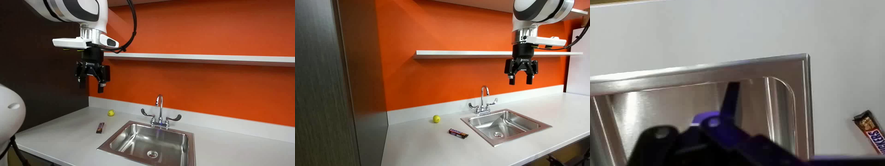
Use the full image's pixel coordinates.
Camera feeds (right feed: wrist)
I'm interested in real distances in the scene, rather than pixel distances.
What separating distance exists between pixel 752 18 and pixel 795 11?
0.071 metres

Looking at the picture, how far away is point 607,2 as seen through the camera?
19.35 inches

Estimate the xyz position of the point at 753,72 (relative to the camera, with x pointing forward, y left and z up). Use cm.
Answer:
(50.2, -2.7, 1.7)

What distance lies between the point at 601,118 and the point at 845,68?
49.5 cm

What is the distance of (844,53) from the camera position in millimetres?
484

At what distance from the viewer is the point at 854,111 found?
20.68 inches

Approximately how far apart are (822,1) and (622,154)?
0.526 metres

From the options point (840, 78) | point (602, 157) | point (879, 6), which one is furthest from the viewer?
point (602, 157)

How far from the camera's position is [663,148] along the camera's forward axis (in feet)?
0.340

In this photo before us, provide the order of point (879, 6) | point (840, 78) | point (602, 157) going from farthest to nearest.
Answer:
point (602, 157)
point (840, 78)
point (879, 6)

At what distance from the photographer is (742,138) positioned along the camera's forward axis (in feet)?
0.340

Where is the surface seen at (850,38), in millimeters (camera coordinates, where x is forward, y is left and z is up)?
(474, -188, 74)

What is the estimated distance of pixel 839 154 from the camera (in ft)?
1.840

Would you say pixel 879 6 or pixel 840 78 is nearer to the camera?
pixel 879 6

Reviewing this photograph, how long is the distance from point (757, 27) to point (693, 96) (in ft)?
0.783

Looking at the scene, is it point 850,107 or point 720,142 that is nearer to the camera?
point 720,142

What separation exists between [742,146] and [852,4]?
16.86 inches

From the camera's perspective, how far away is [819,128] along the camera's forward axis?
1.773 ft

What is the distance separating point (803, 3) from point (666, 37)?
8.97 inches

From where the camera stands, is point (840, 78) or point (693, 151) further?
point (840, 78)

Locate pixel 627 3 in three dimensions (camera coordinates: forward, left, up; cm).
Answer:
(46.5, 16.9, 12.3)

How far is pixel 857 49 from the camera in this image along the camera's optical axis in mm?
480

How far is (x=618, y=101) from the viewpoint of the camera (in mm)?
639
